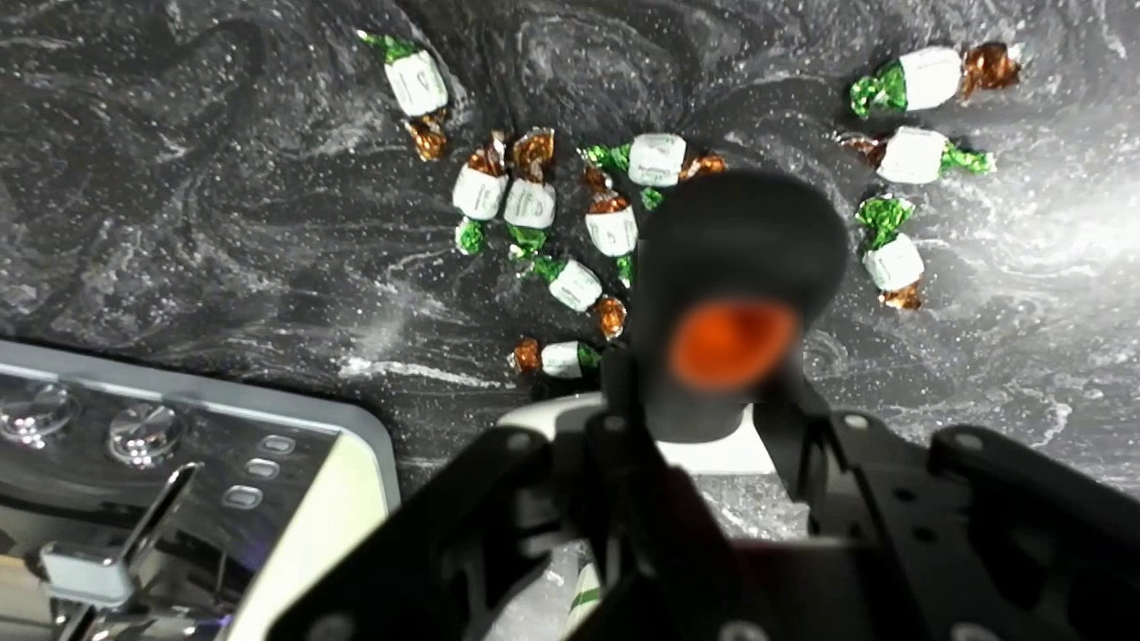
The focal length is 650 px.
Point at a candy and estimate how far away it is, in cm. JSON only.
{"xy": [481, 183], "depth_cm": 28.4}
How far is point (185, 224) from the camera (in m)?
0.323
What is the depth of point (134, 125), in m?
0.297
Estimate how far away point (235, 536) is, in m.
0.300
